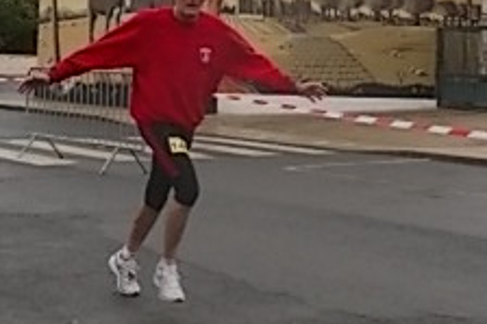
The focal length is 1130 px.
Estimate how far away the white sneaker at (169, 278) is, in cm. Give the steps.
Edge pixels: (161, 259), (173, 303)
True size across the line of sight ≈ 23.2 cm
Size in pixels = sqrt((173 - 161)^2 + (303 - 259)^2) = 46 px
Distance from the camera = focal length * true size / size in pixels = 1130 * 23.2 / 46 = 569.9 cm
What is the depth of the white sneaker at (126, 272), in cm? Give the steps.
Edge pixels: (118, 249), (133, 298)
True size across the line of sight ≈ 26.1 cm
Size in pixels = sqrt((133 - 118)^2 + (298 - 249)^2) = 51 px
Distance from the camera = focal length * true size / size in pixels = 1130 * 26.1 / 51 = 578.3 cm
